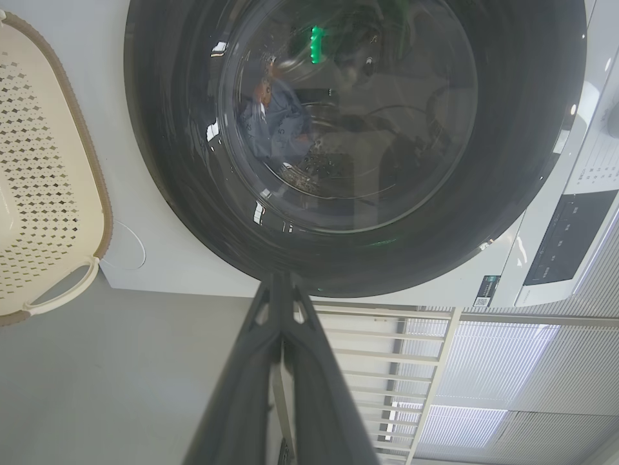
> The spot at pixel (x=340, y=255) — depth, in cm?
Looks like 42.7 centimetres.
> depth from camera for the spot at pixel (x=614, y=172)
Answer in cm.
Roughly 37.1 centimetres.
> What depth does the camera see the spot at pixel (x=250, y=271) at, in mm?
Looks like 435 millimetres.
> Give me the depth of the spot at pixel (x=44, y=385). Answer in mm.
I'd say 449 millimetres.
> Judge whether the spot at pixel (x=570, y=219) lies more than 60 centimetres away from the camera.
No
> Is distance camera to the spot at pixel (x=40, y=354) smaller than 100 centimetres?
Yes
